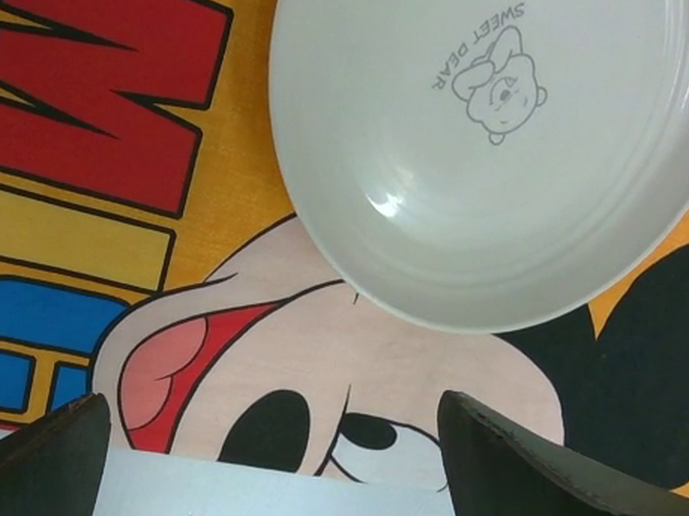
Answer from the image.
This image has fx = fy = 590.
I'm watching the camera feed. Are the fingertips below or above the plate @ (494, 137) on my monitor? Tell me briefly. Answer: The fingertips appear below the plate @ (494, 137) in the photo.
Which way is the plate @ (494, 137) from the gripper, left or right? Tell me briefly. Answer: Easy: right.
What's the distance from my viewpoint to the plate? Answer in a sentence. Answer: It's about 239 mm away.
